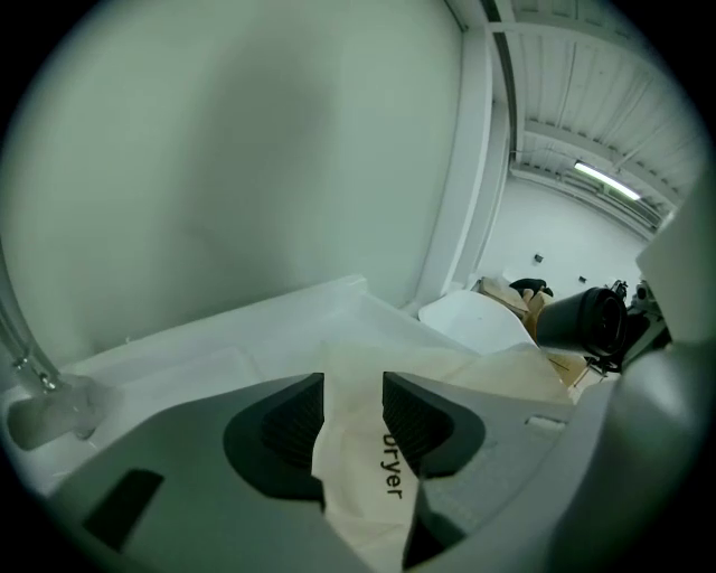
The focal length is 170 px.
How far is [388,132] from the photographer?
415 mm

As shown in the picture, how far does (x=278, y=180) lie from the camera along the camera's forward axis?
284 millimetres

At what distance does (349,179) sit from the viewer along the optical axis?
403 millimetres

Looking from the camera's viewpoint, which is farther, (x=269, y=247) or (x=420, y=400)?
(x=269, y=247)

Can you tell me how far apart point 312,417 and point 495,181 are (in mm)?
2264

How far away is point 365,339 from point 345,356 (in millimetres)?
53

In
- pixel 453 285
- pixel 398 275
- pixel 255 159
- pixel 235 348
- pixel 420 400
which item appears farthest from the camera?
pixel 453 285

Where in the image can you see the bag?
[369,448]

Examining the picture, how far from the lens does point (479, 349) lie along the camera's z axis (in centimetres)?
119.6

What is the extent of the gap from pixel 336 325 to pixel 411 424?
0.253 m

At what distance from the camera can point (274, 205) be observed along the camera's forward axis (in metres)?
0.302

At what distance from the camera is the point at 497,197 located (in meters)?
1.860

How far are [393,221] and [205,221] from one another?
581 mm

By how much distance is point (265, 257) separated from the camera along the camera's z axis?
0.334m

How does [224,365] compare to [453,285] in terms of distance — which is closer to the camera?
[224,365]

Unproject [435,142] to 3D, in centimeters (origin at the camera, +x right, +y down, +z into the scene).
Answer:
(37.5, -69.7, 61.9)

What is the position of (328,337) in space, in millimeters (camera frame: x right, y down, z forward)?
(-50, 86, 285)

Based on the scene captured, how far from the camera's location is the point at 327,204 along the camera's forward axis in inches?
15.35
